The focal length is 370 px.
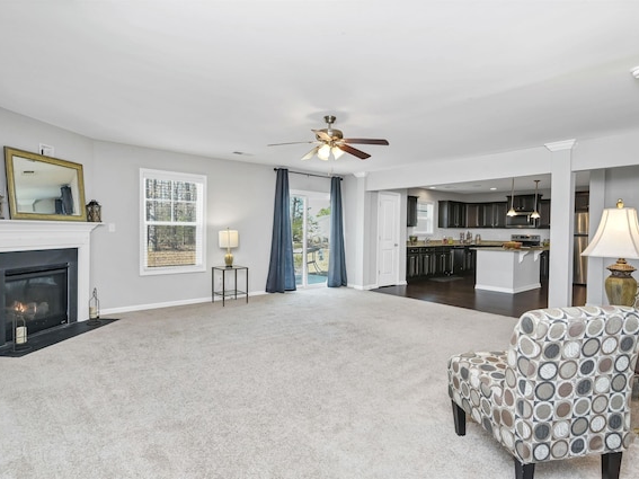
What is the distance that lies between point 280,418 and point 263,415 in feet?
0.42

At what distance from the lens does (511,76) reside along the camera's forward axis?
2880 mm

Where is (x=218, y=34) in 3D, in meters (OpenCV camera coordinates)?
(-0.64, -1.30, 2.36)

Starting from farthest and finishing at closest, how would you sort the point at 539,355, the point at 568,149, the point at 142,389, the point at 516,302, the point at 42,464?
the point at 516,302 → the point at 568,149 → the point at 142,389 → the point at 42,464 → the point at 539,355

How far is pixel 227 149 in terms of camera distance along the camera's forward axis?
5675mm

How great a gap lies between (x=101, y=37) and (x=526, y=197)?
399 inches

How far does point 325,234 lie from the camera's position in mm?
8038

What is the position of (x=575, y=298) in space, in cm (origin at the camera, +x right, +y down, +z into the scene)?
(470, 108, 672)

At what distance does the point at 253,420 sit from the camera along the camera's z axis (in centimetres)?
246

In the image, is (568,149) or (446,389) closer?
(446,389)

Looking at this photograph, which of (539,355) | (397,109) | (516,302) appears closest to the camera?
(539,355)

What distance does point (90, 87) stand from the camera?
331 centimetres

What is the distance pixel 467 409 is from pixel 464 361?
27 cm

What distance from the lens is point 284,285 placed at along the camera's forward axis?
7190 mm

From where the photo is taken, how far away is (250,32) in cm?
233

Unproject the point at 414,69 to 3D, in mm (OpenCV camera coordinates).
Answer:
(719, -1289, 2798)

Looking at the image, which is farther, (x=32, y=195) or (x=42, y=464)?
(x=32, y=195)

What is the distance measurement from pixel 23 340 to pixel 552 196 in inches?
257

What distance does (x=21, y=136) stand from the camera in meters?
4.17

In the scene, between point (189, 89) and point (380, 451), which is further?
point (189, 89)

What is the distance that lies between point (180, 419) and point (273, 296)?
433 centimetres

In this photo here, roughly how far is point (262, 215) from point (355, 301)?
2348 millimetres

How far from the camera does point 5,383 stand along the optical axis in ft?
9.92
